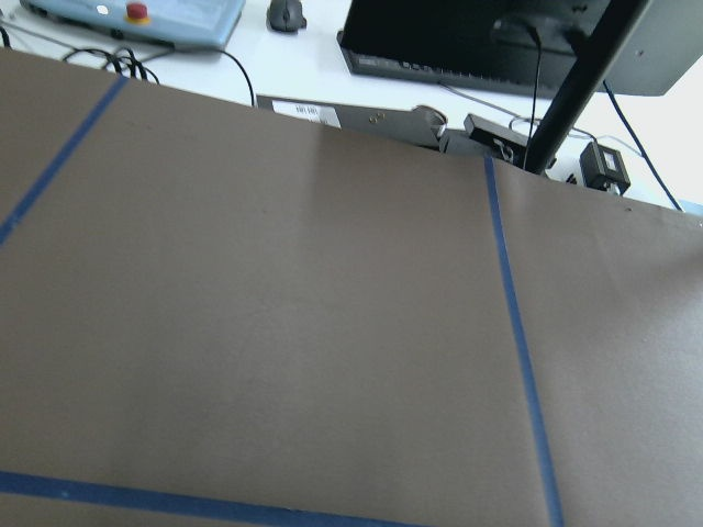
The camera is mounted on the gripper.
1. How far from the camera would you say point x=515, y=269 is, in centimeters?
~46.0 cm
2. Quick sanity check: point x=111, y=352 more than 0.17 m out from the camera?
yes
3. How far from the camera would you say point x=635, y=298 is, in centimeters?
~47.8 cm
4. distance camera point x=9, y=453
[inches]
~10.5 in
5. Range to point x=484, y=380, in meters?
~0.375 m
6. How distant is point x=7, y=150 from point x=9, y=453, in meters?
~0.246 m
